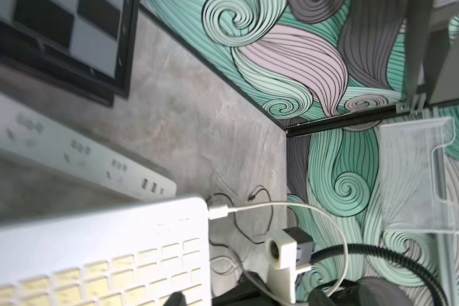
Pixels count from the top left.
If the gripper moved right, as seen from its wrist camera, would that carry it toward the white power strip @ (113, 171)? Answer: no
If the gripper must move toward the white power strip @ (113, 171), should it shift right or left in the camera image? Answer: left
